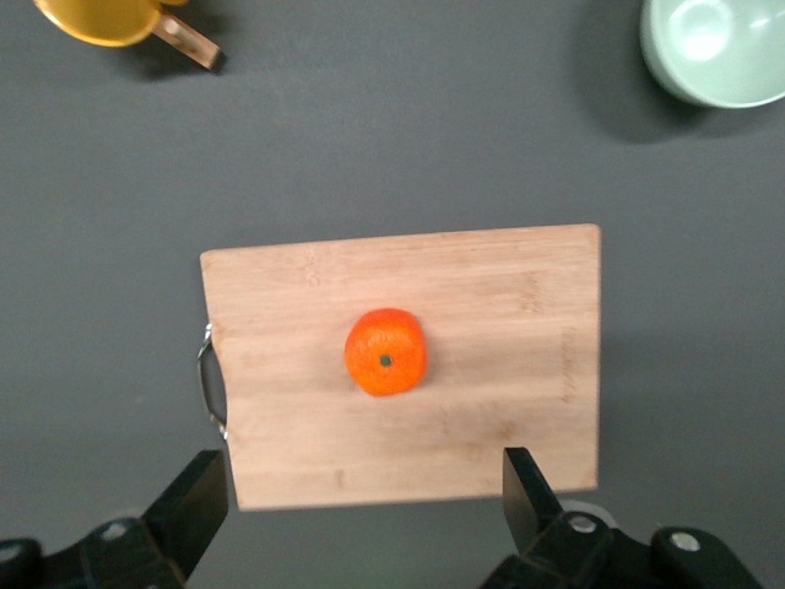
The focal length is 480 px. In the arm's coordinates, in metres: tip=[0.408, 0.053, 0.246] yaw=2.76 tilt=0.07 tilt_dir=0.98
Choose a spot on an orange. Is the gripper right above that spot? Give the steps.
Orange: pixel (385, 355)
Where the gripper would land: (386, 343)
Error right in the image ≈ 0.000 m
Error up in the image ≈ -0.009 m
Image right, in the arm's axes = (cos(yaw), sin(yaw)) = (cos(2.76), sin(2.76)) = (-0.928, 0.372)
Image up, in the arm's axes = (-sin(yaw), cos(yaw)) = (-0.372, -0.928)
Move = error right · image right + error up · image up = 0.000 · (-0.928, 0.372) + (-0.009) · (-0.372, -0.928) = (0.003, 0.008) m
New position = tip + move = (0.408, 0.053) + (0.003, 0.008) = (0.411, 0.061) m
Distance to move = √(0.003² + 0.008²) = 0.009 m
Lined up (within 0.02 m)? 0.009 < 0.02, so yes
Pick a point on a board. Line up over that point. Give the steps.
Board: pixel (503, 300)
Where the gripper would land: (386, 343)
Error right in the image ≈ 0.097 m
Error up in the image ≈ 0.023 m
Image right, in the arm's axes = (cos(yaw), sin(yaw)) = (cos(2.76), sin(2.76)) = (-0.928, 0.372)
Image up, in the arm's axes = (-sin(yaw), cos(yaw)) = (-0.372, -0.928)
Move = error right · image right + error up · image up = 0.097 · (-0.928, 0.372) + 0.023 · (-0.372, -0.928) = (-0.099, 0.015) m
New position = tip + move = (0.408, 0.053) + (-0.099, 0.015) = (0.309, 0.068) m
Distance to move = √((-0.099)² + 0.015²) = 0.100 m
Lined up already (within 0.02 m)? 0.100 ≥ 0.02, so no
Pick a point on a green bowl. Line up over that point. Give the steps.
Green bowl: pixel (715, 52)
Where the gripper would land: (386, 343)
Error right in the image ≈ 0.258 m
Error up in the image ≈ 0.213 m
Image right, in the arm's axes = (cos(yaw), sin(yaw)) = (cos(2.76), sin(2.76)) = (-0.928, 0.372)
Image up, in the arm's axes = (-sin(yaw), cos(yaw)) = (-0.372, -0.928)
Move = error right · image right + error up · image up = 0.258 · (-0.928, 0.372) + 0.213 · (-0.372, -0.928) = (-0.319, -0.102) m
New position = tip + move = (0.408, 0.053) + (-0.319, -0.102) = (0.089, -0.049) m
Distance to move = √((-0.319)² + (-0.102)²) = 0.335 m
Lined up already (within 0.02 m)? 0.335 ≥ 0.02, so no
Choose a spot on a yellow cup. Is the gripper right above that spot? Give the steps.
Yellow cup: pixel (111, 23)
Where the gripper would land: (386, 343)
Error right in the image ≈ -0.175 m
Error up in the image ≈ 0.222 m
Image right, in the arm's axes = (cos(yaw), sin(yaw)) = (cos(2.76), sin(2.76)) = (-0.928, 0.372)
Image up, in the arm's axes = (-sin(yaw), cos(yaw)) = (-0.372, -0.928)
Move = error right · image right + error up · image up = -0.175 · (-0.928, 0.372) + 0.222 · (-0.372, -0.928) = (0.080, -0.271) m
New position = tip + move = (0.408, 0.053) + (0.080, -0.271) = (0.488, -0.218) m
Distance to move = √(0.080² + (-0.271)²) = 0.283 m
Lined up (within 0.02 m)? 0.283 ≥ 0.02, so no
